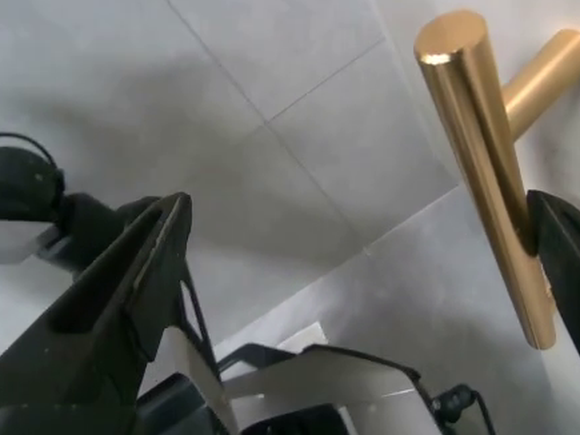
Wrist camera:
**Question:** Tell me the distance from the viewpoint to pixel 276,178. (Unit: millimeters)
**Answer:** 798

**Question:** Tell me how far into the scene pixel 304,210 sits, measured from the camera. (Unit: millimeters)
**Answer:** 867

**Question:** What's the distance from my viewpoint to pixel 43,298, in millimeters?
**Answer:** 791

**Question:** between pixel 98,3 and pixel 208,402 which is further from camera
**Answer:** pixel 98,3

**Question:** Which of pixel 424,227 and pixel 68,259 is the camera farther from?
**Answer:** pixel 424,227

